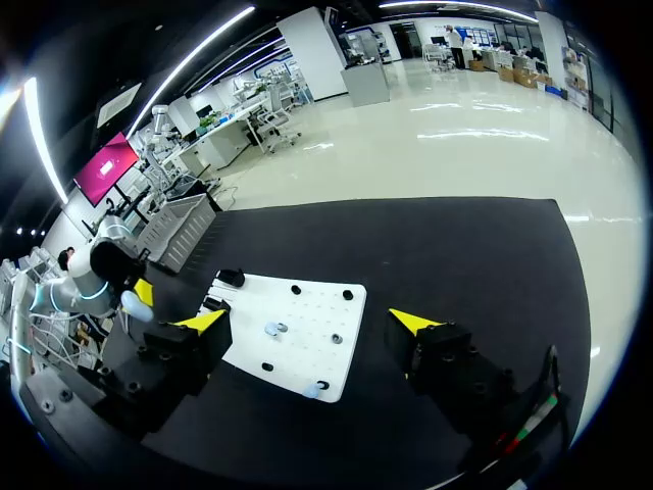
how far is the spot at (168, 80) from the spot at (319, 337) in real life
A rough figure will do. Answer: about 5.1 m
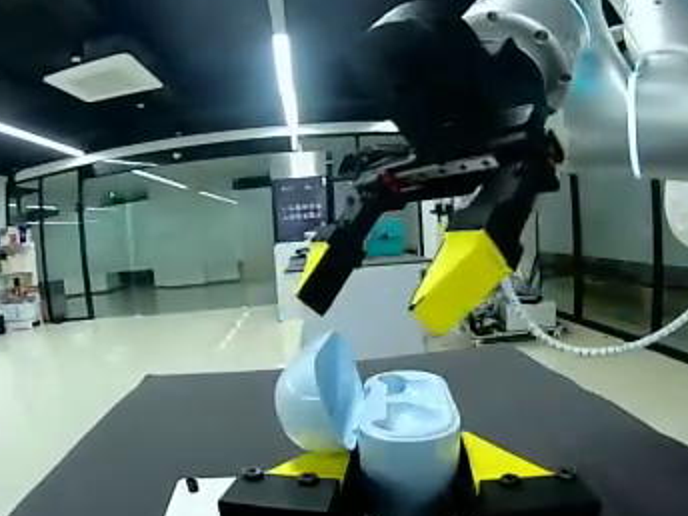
how far is the spot at (537, 391) from the spot at (121, 183) in real life
A rough figure will do. Answer: about 6.0 m
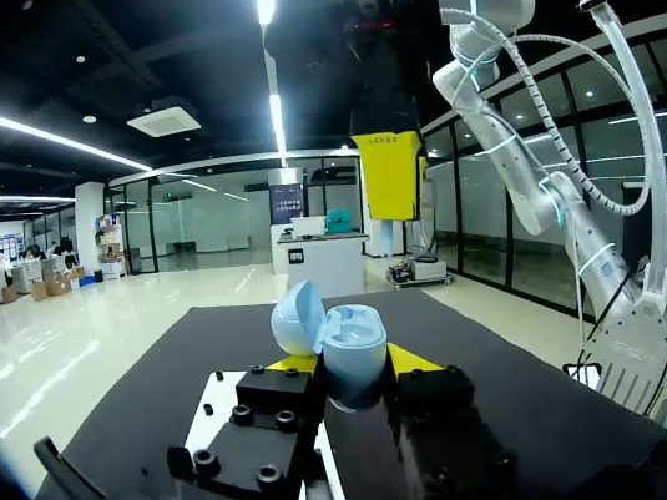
how far is the spot at (203, 131) from the spot at (222, 218) in real life
A rough figure will do. Answer: about 1.9 m
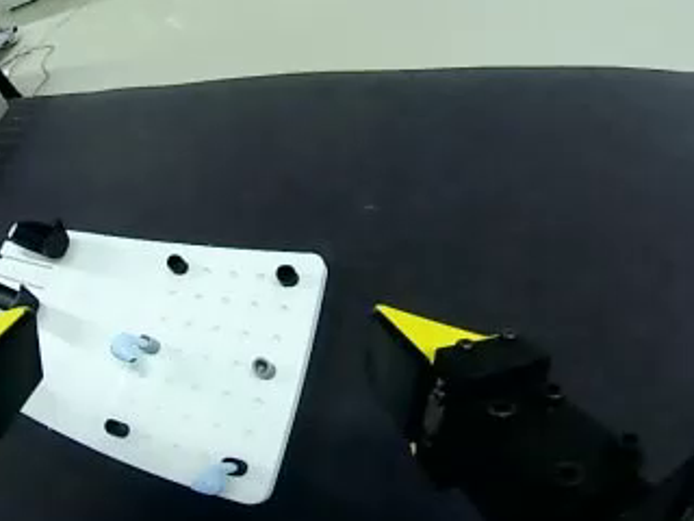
how far is the spot at (556, 170) from the spot at (109, 246) in real life
A rough figure will do. Answer: about 0.3 m
